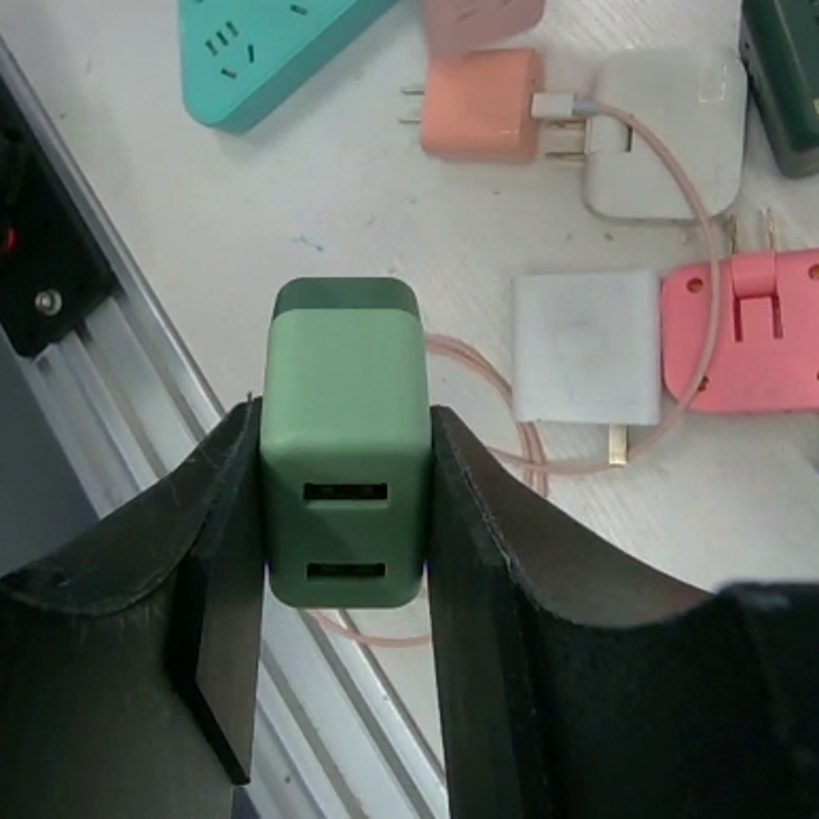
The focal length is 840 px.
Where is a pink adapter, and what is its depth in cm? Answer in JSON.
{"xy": [792, 352], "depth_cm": 27.8}
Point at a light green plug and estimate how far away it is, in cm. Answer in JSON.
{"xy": [346, 439], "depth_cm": 11.9}
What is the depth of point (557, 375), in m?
0.306
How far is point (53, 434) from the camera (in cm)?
43.8
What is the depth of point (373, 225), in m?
0.372
